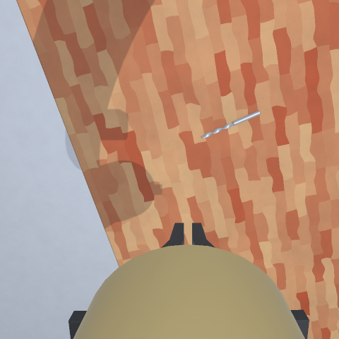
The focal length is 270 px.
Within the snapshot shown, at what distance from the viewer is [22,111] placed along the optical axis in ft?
3.774

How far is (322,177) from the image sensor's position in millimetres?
345

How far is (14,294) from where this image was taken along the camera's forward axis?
1470 millimetres

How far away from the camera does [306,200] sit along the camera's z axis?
1.170ft

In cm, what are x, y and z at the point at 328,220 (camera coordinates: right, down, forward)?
(22.1, 7.2, 36.4)

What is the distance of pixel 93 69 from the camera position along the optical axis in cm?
32.4

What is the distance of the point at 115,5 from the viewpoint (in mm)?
301

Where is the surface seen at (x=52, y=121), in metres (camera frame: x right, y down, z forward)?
(-0.482, -0.197, 1.154)

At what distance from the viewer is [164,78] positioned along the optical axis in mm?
321

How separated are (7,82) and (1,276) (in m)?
0.968

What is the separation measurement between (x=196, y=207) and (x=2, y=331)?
1.746 metres

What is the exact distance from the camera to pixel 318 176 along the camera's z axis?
0.345 m

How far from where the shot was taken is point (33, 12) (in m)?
0.310

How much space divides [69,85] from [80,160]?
0.094 meters

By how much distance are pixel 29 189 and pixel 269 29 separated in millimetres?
1244

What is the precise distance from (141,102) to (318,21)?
8.57 inches

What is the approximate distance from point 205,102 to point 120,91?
4.09 inches

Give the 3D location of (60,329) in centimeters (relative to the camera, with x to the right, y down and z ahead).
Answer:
(-59.8, 88.2, 153.2)
